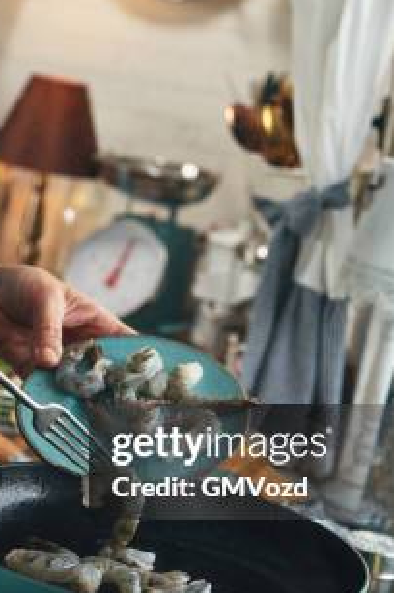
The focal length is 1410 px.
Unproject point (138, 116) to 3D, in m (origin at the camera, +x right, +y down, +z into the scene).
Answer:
(-0.14, -0.44, 3.44)

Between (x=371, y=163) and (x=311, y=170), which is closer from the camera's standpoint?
(x=311, y=170)

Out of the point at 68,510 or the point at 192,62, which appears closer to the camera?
the point at 68,510

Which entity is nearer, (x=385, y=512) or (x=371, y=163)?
(x=385, y=512)

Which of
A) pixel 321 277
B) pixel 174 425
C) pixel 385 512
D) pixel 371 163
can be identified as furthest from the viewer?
pixel 371 163

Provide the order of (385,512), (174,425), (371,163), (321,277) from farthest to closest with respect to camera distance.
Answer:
1. (371,163)
2. (321,277)
3. (385,512)
4. (174,425)

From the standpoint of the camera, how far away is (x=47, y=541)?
49.4 inches

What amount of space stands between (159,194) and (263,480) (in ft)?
6.03

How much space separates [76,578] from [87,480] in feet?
0.55

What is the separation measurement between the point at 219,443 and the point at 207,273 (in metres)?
1.70

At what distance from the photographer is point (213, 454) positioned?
127 centimetres

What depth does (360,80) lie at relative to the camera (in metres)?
2.32

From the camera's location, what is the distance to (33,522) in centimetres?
130

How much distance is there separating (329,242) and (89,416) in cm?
113

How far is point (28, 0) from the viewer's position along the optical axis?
134 inches

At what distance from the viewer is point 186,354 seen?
1414 millimetres

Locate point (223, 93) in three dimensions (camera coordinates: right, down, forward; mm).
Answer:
(64, -494, 3426)

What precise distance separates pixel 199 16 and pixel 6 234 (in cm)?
71

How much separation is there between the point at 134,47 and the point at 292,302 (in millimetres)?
1217

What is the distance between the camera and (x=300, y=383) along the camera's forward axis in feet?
7.86

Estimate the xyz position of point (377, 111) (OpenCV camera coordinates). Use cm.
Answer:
(36, -37, 277)

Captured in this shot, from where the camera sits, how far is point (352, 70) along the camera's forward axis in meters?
2.31

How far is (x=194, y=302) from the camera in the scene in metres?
3.27
